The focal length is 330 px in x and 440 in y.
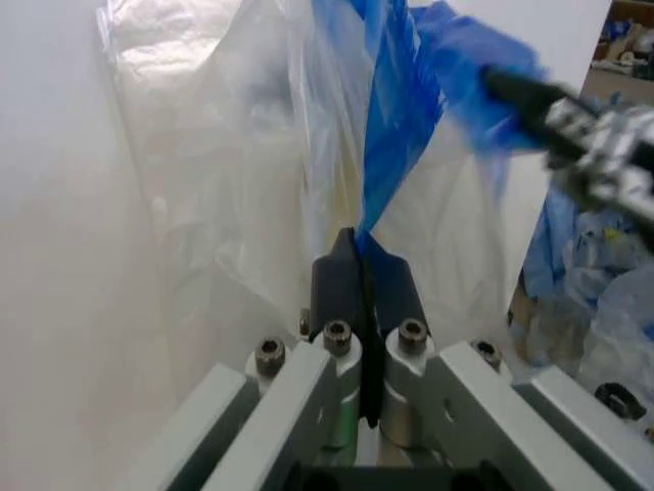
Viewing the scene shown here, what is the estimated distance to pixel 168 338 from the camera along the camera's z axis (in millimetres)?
318

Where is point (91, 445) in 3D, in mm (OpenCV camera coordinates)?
(-230, 148, 325)

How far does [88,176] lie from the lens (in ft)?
0.798

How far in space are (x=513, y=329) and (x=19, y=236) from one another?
0.841 meters

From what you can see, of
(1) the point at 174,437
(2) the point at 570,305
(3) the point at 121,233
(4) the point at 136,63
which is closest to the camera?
(1) the point at 174,437

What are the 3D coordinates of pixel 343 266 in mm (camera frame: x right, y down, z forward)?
(7, 5, 114)

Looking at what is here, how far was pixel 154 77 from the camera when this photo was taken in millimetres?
222

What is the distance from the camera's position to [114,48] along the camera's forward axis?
0.216 meters

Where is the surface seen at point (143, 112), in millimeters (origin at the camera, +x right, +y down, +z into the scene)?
(-125, -70, 228)

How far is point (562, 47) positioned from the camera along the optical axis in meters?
0.474

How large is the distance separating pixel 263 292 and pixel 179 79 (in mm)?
133

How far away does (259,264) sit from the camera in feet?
0.885

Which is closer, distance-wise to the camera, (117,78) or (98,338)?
(117,78)

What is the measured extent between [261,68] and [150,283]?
17.3 cm

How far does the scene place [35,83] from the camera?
0.211m

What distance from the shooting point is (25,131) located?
0.216 meters

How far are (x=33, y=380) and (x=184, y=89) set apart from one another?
22.8 cm

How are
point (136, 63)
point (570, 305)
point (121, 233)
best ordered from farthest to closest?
1. point (570, 305)
2. point (121, 233)
3. point (136, 63)

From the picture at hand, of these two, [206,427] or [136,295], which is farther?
[136,295]

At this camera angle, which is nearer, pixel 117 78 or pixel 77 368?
pixel 117 78

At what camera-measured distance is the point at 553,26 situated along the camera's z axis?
1.464 ft

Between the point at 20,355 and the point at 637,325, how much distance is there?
2.770 ft

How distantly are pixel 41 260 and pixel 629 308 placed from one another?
815mm
